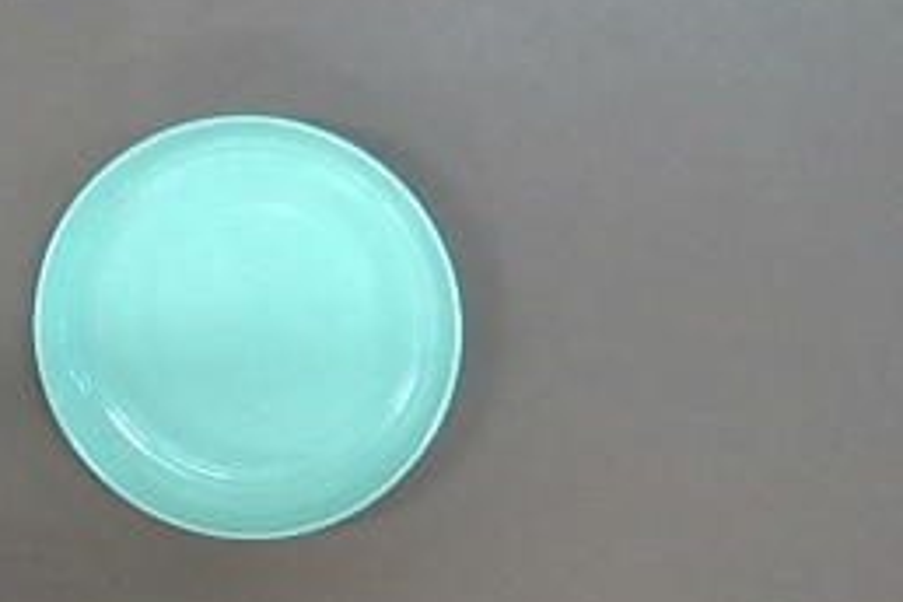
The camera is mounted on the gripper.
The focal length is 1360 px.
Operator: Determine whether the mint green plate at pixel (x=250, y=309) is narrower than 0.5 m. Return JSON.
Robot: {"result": true}
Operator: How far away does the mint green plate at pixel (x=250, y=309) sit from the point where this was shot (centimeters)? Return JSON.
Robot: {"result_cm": 64.7}
